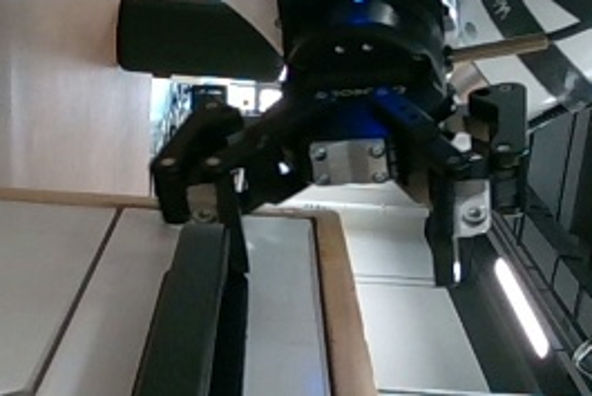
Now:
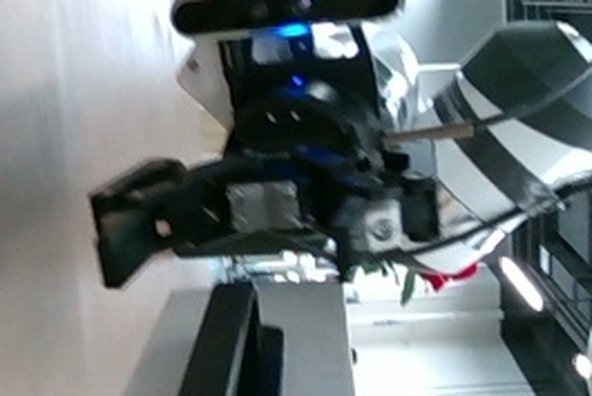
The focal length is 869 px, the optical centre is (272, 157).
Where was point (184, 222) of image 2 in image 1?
moved
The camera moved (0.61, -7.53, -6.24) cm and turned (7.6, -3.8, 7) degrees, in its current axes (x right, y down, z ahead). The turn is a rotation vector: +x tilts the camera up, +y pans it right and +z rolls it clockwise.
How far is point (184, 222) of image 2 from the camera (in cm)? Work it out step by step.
Match in image 1: it moved, so can't triangulate
Depth by eye: about 40.3 cm
